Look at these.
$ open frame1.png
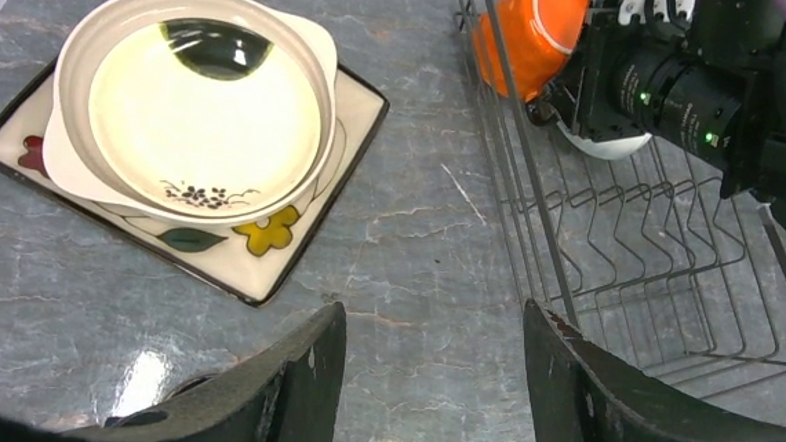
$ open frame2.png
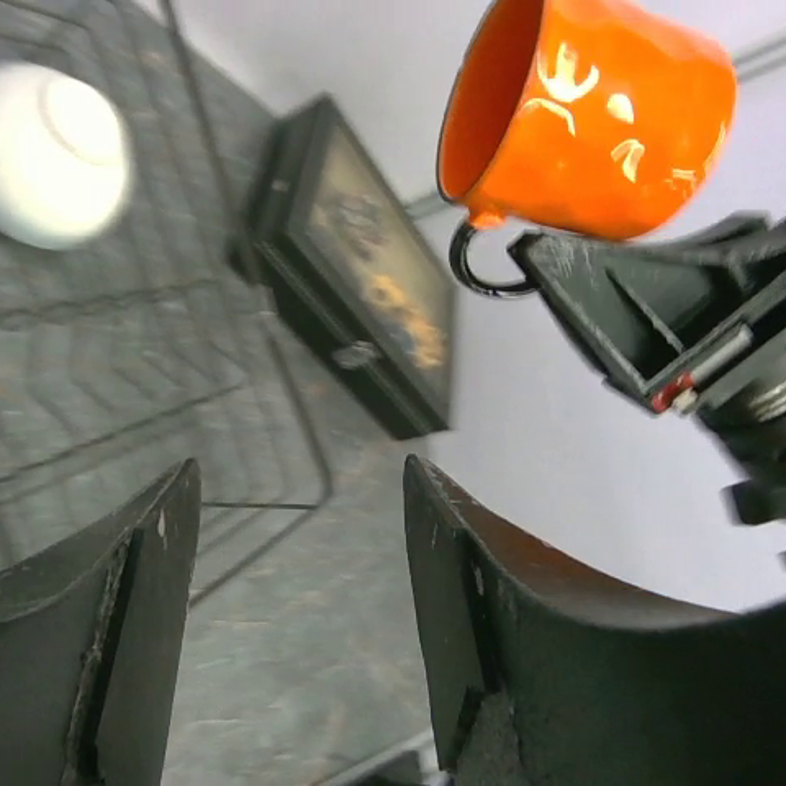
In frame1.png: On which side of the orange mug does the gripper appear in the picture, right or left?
Left
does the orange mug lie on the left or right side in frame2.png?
Right
